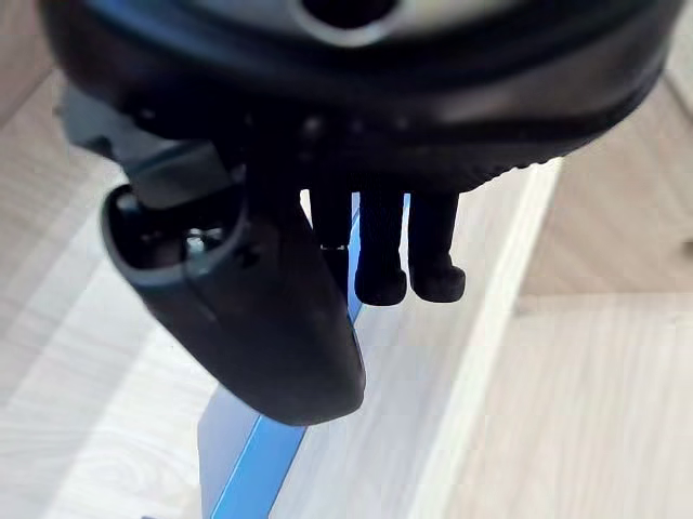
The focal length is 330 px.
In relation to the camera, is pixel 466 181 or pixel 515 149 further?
pixel 466 181

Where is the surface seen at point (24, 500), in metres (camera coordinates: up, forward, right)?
(-0.246, 0.319, -0.337)

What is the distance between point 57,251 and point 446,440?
41.4cm

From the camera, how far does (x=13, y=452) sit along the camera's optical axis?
319 mm

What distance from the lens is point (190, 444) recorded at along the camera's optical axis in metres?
0.388

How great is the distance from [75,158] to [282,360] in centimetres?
42.9

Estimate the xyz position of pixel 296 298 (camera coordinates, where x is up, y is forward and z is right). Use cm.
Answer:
(-0.7, 6.3, -1.1)

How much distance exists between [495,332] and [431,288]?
0.049 metres

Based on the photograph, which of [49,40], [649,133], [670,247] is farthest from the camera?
[670,247]

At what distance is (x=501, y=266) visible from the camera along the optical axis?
153 mm

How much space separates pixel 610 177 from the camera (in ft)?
0.959

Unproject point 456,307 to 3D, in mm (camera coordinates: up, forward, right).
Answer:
(-23, 166, 53)

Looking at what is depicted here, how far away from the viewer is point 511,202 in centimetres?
16.4

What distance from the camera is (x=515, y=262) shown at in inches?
6.06

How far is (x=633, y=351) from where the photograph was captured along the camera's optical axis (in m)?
0.404

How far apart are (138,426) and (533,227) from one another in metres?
0.440

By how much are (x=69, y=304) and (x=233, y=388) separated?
38.6cm

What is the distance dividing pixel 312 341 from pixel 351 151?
3.9 centimetres

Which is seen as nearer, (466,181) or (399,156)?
(399,156)

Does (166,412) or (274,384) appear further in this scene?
(166,412)

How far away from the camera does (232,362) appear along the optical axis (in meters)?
0.068

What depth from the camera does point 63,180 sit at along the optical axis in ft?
1.154

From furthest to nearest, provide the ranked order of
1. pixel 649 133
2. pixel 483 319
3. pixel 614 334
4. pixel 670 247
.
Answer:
pixel 614 334
pixel 670 247
pixel 649 133
pixel 483 319
